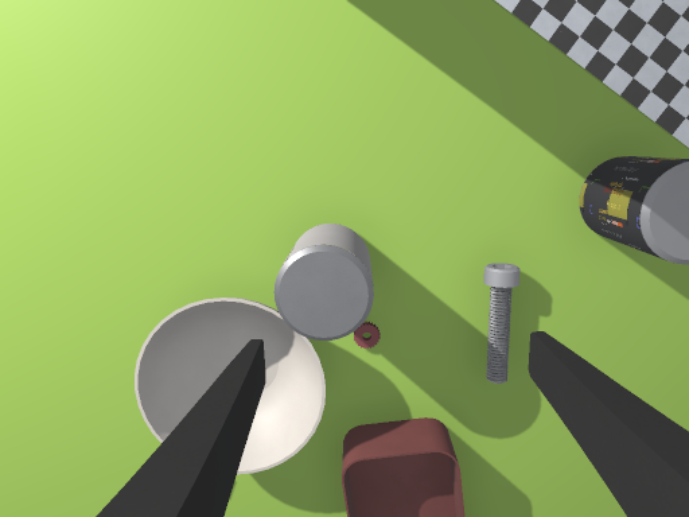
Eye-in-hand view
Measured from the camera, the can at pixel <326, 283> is 37.1 centimetres away.
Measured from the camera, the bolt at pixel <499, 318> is 46.5 centimetres away.
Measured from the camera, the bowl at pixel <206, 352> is 49.9 centimetres away.
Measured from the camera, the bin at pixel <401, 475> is 52.6 centimetres away.
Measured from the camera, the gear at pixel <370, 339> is 48.9 centimetres away.
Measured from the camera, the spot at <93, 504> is 54.5 centimetres away.
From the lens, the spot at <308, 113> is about 45.1 centimetres away.
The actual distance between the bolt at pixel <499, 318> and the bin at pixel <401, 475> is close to 19.9 centimetres.
